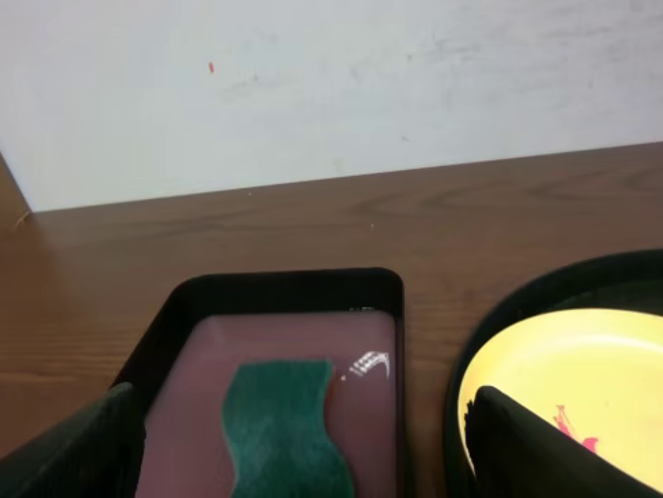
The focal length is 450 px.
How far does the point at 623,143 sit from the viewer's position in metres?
0.573

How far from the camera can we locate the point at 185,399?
12.33 inches

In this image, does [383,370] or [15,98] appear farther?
[15,98]

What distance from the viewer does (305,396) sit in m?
0.272

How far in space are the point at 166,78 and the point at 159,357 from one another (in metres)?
0.373

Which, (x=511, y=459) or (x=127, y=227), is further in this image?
(x=127, y=227)

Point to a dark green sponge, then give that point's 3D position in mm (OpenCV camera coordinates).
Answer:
[282,421], at (-29, 99, 257)

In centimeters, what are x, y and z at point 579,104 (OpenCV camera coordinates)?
(29.6, -17.3, 55.2)

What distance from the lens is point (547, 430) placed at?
0.244 ft

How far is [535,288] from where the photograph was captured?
1.126 feet

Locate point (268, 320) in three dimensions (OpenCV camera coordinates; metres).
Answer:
(-0.054, 0.060, 0.376)

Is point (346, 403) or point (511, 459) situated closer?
point (511, 459)

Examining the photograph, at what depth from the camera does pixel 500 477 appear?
0.085 m

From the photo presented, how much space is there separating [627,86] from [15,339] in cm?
71.5

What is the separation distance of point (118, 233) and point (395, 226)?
14.02 inches

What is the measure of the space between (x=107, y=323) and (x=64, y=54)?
359 mm

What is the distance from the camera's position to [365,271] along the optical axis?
0.352 meters

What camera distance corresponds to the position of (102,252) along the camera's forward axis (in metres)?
0.529
